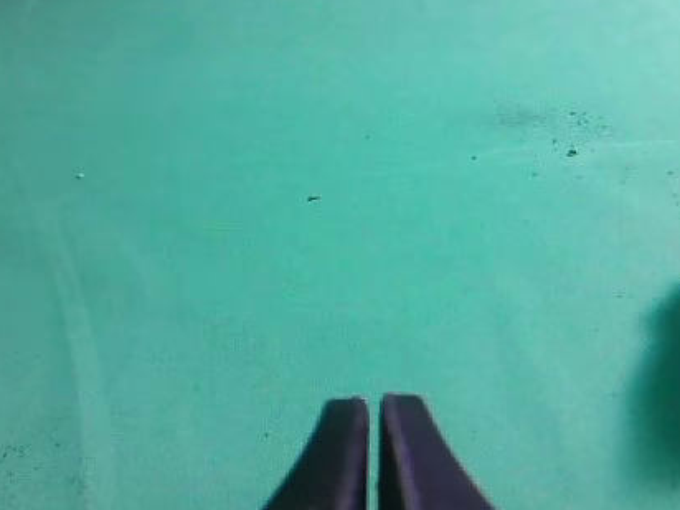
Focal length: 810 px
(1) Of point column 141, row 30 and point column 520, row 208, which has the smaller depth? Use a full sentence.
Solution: From the camera's viewpoint, the closer of point column 141, row 30 and point column 520, row 208 is point column 520, row 208.
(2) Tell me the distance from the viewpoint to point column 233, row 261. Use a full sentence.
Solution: Seen from the camera, point column 233, row 261 lies at a depth of 36.8 centimetres.
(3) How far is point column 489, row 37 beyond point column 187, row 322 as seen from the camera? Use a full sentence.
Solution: The offset in depth of point column 489, row 37 relative to point column 187, row 322 is 17.0 centimetres.
